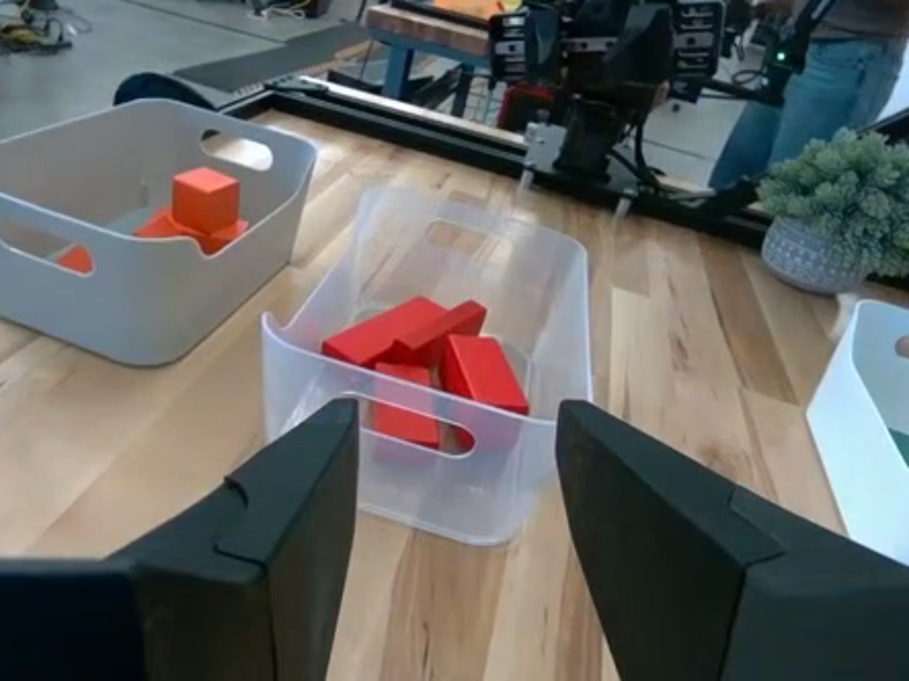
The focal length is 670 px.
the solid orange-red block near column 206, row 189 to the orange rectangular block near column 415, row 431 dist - 21.5 cm
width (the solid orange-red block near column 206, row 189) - 4.0 cm
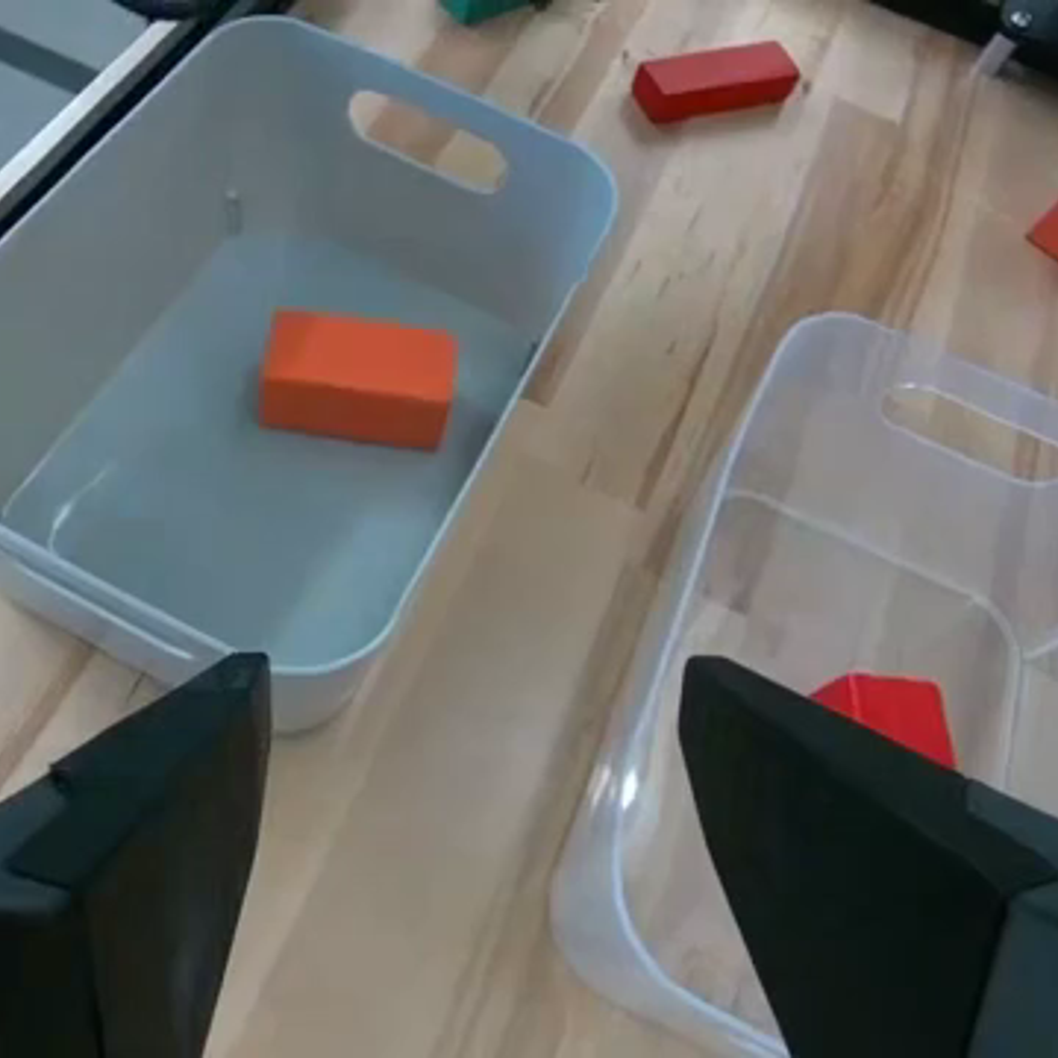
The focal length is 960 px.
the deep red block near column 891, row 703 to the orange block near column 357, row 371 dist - 18.9 cm
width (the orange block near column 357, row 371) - 3.9 cm
